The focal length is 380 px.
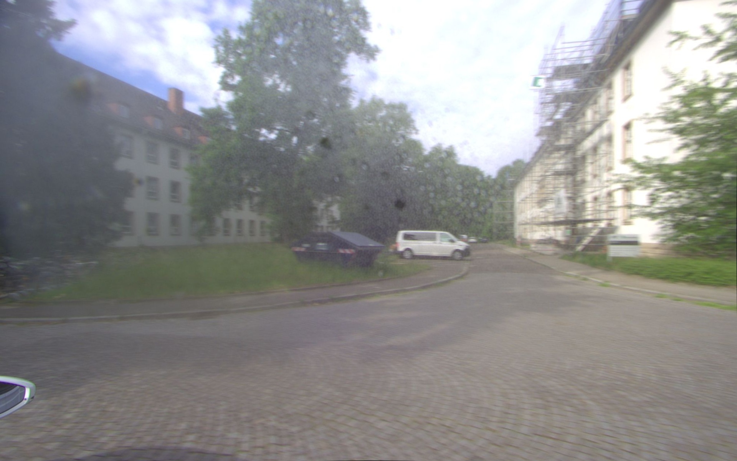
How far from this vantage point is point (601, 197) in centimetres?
2615

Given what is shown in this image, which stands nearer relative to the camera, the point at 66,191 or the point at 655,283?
the point at 655,283

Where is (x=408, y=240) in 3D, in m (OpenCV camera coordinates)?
(2.83, 0.21, 26.50)

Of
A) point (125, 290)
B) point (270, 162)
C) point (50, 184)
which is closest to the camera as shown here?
point (125, 290)

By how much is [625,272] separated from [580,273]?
1565 mm

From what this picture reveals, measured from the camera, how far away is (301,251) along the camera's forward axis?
48.3ft

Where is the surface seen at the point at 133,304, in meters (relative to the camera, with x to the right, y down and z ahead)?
(-5.67, 1.54, 9.09)

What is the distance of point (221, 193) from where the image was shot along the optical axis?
1131 inches

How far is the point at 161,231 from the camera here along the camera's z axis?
39.1m

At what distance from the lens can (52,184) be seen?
58.1ft

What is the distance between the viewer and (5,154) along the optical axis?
1613cm

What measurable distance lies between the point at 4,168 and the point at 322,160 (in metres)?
22.1

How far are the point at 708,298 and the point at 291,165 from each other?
2552 centimetres

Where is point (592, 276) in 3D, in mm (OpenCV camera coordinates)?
(8596, 1440, 14508)

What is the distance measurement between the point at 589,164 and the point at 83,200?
3409cm

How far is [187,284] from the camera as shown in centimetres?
1048

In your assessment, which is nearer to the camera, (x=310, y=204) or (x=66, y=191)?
(x=66, y=191)

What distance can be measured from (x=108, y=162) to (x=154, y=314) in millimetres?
18000

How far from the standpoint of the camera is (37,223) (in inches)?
659

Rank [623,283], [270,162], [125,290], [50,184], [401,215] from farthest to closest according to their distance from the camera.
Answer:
[401,215], [270,162], [50,184], [623,283], [125,290]

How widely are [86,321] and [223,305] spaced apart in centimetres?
268

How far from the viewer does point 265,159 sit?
3065 centimetres
